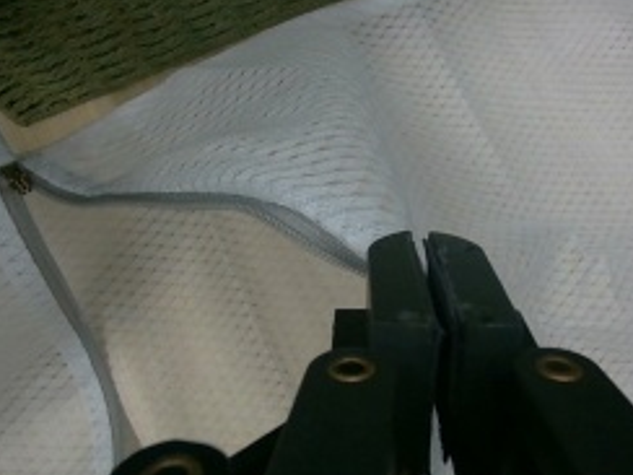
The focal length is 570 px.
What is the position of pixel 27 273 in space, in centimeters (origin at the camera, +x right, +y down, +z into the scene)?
(-14.3, 1.8, 29.5)

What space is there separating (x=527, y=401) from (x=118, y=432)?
0.251 m

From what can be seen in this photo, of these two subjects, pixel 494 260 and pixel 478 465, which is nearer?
pixel 478 465

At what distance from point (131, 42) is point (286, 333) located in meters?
0.161

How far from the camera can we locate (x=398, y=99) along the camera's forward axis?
1.022 ft

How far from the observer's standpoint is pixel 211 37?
1.011 ft

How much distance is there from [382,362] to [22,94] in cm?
27.6

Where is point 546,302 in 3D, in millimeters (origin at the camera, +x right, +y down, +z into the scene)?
(120, 34, 283)

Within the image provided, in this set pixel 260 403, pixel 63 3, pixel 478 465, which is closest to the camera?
pixel 478 465

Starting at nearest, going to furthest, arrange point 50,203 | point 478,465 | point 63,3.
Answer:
point 478,465
point 63,3
point 50,203

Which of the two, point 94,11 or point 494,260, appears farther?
point 494,260

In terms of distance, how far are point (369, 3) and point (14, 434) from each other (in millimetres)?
292

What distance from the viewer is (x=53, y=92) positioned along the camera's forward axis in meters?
0.293

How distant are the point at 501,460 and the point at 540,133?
264 mm

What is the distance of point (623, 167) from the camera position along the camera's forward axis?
29.9cm

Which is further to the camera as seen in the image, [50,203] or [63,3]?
[50,203]

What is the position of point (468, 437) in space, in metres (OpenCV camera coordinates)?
(0.022, 0.029, 0.079)

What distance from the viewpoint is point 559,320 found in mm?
280

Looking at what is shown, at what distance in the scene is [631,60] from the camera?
1.025 feet

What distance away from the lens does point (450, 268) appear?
0.304 ft

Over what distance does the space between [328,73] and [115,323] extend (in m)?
0.167

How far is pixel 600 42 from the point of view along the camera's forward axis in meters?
0.316

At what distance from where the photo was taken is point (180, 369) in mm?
280
